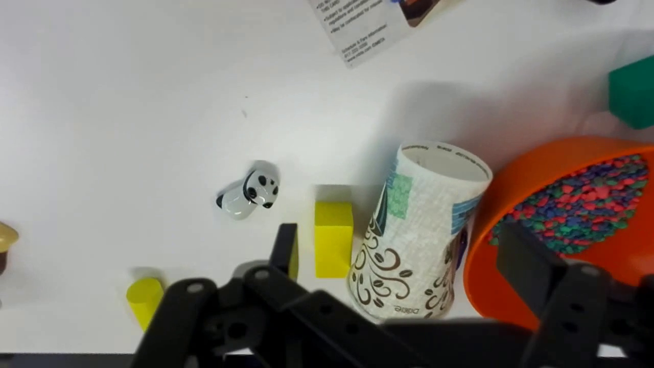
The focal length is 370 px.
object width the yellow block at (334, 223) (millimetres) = 30
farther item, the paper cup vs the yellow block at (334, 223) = yellow block
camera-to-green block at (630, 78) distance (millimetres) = 228
